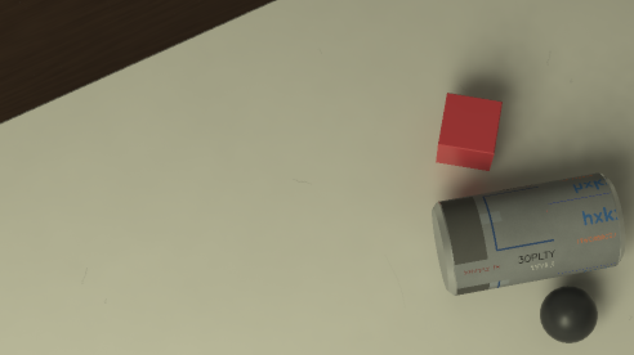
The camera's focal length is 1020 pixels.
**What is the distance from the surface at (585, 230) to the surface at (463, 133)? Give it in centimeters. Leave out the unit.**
11

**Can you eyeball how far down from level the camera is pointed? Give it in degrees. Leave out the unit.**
72

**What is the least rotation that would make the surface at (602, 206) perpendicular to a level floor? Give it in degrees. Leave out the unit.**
87

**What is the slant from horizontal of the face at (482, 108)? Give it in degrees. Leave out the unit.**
0

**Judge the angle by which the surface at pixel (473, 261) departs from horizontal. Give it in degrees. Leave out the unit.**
34

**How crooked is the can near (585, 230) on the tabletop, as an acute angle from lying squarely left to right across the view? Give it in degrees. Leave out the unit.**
9

